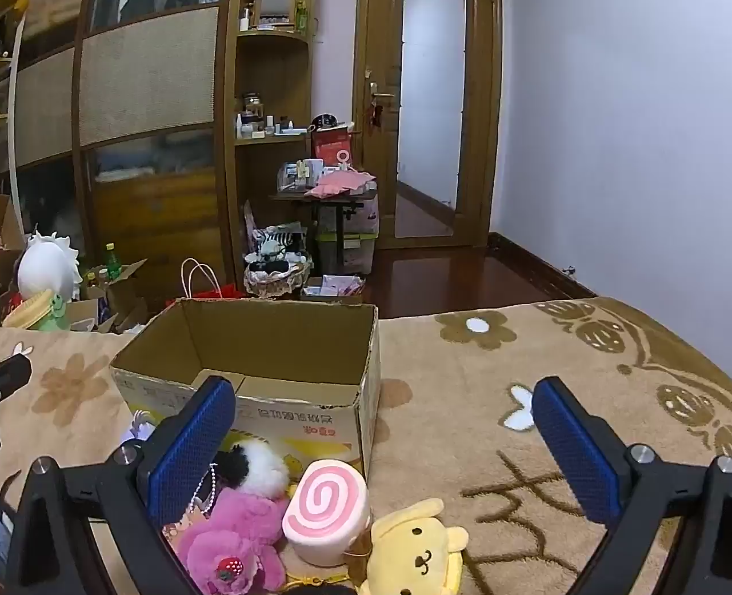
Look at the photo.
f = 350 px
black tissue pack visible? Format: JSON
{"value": false}
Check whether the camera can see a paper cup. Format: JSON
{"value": false}
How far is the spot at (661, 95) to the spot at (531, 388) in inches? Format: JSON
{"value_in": 52.6}
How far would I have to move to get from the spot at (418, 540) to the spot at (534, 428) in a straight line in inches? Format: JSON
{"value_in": 7.7}
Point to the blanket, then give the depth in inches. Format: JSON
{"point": [628, 403], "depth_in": 12.7}
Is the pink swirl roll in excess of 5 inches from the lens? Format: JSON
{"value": true}
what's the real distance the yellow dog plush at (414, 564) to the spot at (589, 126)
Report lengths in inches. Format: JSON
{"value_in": 68.9}
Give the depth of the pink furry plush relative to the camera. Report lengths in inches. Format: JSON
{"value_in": 7.6}
